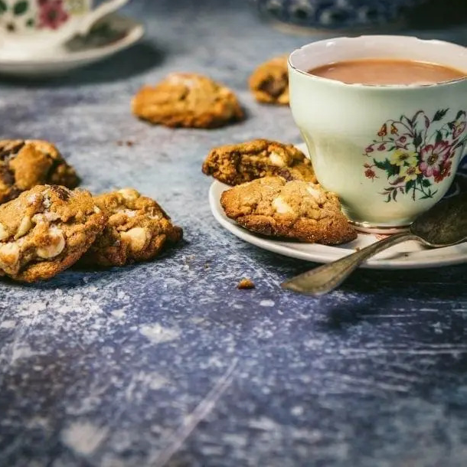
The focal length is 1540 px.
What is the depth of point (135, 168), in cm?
81.8
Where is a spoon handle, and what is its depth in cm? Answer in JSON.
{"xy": [338, 268], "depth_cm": 65.9}
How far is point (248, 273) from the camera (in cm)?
69.9
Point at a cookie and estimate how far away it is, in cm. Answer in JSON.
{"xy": [289, 210], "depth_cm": 68.8}
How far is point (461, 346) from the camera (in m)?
0.643
